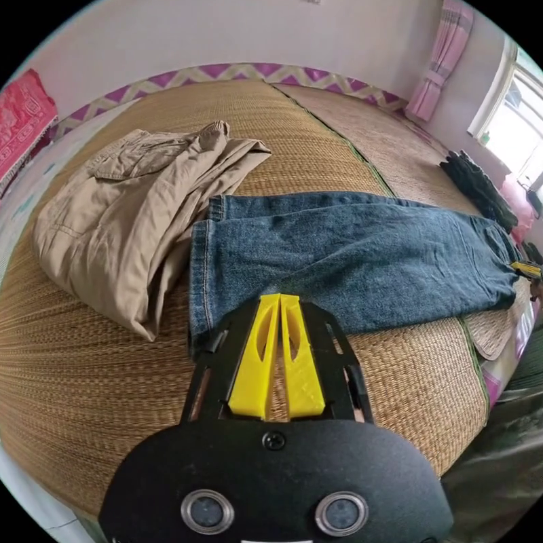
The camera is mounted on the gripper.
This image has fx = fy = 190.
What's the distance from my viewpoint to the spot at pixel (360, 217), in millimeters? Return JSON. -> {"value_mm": 307}
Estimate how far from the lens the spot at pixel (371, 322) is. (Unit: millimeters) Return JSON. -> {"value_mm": 219}
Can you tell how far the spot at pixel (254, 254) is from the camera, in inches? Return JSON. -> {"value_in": 9.2}
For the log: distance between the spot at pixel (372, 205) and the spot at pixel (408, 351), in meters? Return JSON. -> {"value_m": 0.263}
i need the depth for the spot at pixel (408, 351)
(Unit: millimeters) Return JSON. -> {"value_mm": 207}
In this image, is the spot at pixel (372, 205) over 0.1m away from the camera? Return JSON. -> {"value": true}
